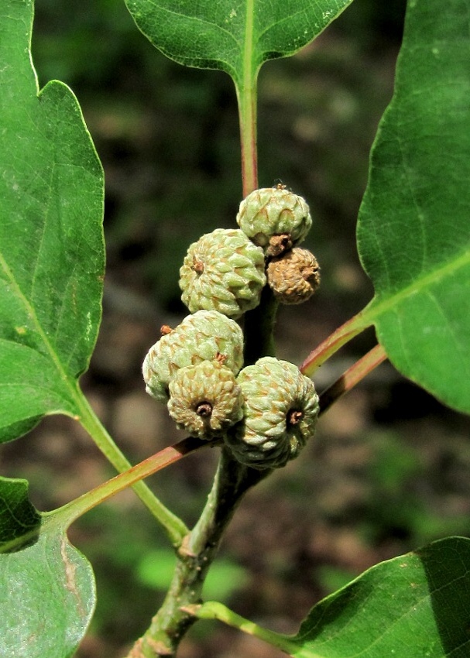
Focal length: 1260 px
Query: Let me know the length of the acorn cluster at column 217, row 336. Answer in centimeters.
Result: 2.3 cm
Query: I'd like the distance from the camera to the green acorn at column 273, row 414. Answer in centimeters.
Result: 10.7 cm
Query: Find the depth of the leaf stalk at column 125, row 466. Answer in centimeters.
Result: 12.4 cm
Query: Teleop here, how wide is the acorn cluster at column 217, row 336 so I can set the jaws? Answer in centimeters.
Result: 1.4 cm
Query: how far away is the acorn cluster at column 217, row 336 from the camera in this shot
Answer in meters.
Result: 0.109 m
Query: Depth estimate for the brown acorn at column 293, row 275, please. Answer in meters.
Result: 0.112 m
